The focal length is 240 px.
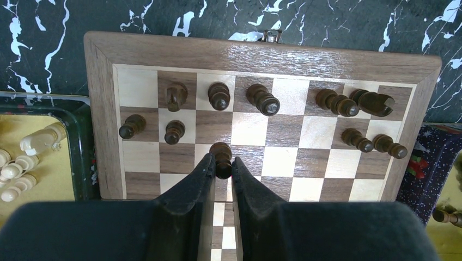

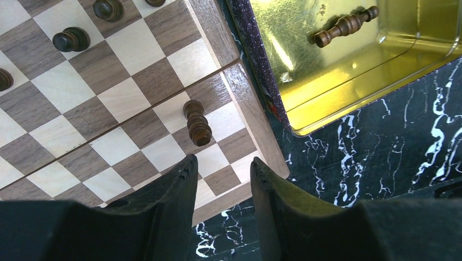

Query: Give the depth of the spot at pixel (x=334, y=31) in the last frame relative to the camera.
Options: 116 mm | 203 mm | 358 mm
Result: 203 mm
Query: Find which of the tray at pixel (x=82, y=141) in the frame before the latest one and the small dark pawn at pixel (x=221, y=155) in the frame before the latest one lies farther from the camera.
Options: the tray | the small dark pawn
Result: the tray
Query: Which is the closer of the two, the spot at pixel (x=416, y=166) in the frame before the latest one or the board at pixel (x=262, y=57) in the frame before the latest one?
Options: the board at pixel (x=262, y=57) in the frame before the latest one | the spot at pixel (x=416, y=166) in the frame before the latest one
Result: the board at pixel (x=262, y=57) in the frame before the latest one
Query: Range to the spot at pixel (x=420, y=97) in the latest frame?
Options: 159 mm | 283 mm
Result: 283 mm
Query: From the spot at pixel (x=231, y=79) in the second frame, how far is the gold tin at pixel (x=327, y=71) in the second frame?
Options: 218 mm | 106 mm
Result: 106 mm
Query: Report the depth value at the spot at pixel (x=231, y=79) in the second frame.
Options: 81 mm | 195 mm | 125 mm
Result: 195 mm
